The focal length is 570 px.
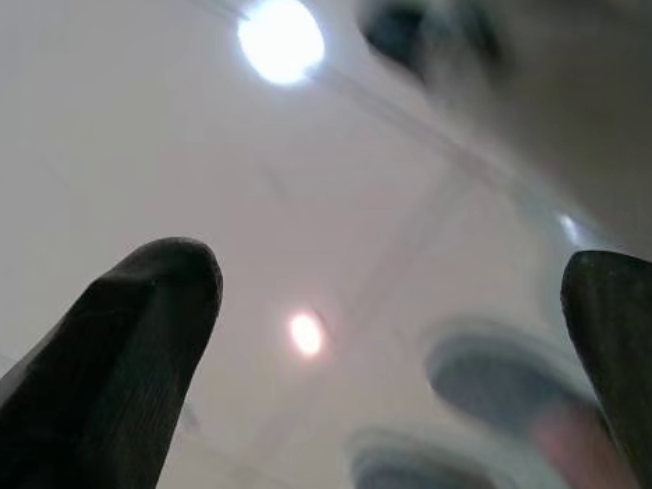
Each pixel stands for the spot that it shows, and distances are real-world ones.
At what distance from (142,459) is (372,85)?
55.1 centimetres

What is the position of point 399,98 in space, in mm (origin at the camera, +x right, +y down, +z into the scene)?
(78, -154, 587)

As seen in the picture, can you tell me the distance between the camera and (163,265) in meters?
0.082

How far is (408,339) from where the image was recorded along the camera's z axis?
0.729 m

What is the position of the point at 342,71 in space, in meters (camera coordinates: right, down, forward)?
(0.017, -0.181, 0.583)

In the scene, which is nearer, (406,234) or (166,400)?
(166,400)

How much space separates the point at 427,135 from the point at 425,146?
0.50 inches

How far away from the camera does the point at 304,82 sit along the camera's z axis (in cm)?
59.5

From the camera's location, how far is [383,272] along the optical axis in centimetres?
68.4

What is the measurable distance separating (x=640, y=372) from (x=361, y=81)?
0.543 metres

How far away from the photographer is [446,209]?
63.9cm

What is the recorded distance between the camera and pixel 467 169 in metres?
0.614

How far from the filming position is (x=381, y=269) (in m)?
0.682

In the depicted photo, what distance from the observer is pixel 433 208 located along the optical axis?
639mm

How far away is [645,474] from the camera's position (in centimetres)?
7.6

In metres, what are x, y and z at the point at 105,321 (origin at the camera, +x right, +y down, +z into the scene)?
(-0.027, 0.009, 0.070)

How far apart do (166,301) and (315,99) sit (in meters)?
0.548

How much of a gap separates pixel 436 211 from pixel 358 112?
0.144m
